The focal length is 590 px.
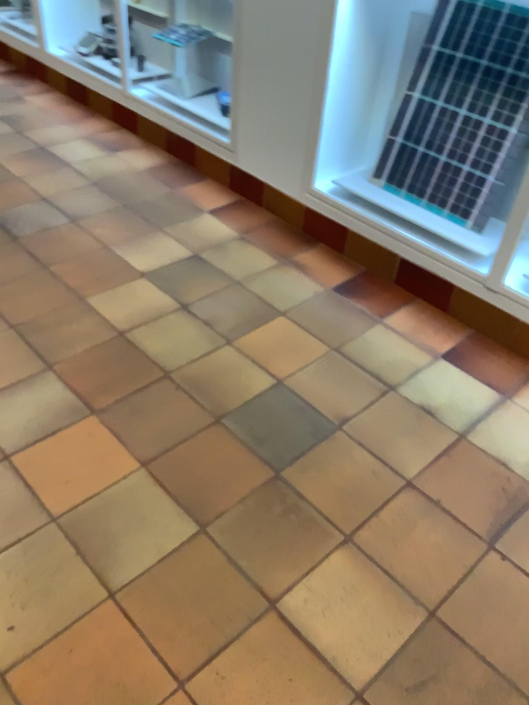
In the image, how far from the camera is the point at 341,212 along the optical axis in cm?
237

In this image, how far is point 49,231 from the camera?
242cm

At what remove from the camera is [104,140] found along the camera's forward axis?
3.16 metres

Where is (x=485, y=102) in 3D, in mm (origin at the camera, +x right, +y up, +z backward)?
(773, 848, -2068)

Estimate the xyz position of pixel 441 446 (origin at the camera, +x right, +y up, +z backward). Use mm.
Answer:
(506, -289, -1692)

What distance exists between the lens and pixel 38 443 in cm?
160

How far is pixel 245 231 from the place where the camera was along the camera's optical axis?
2551 millimetres

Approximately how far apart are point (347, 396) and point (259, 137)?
4.32ft

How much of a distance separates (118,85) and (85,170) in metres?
0.73

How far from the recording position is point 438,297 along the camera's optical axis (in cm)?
220

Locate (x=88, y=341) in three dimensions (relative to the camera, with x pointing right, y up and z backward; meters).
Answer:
(-0.57, 0.01, -1.93)

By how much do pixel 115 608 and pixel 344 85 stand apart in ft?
6.69

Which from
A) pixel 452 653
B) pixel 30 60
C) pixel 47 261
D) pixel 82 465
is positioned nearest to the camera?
pixel 452 653

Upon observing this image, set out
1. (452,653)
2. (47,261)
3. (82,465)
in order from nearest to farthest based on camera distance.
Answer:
1. (452,653)
2. (82,465)
3. (47,261)

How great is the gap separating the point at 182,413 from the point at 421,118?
143 centimetres

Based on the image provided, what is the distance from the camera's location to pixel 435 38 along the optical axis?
215 cm

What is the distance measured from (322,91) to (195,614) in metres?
1.83

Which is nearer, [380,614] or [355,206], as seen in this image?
[380,614]

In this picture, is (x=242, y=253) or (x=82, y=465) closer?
(x=82, y=465)

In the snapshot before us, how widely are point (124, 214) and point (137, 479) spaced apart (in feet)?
4.61

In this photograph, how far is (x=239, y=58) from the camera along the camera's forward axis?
2.45 m

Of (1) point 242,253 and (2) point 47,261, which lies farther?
(1) point 242,253

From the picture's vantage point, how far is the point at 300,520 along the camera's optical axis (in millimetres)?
1477
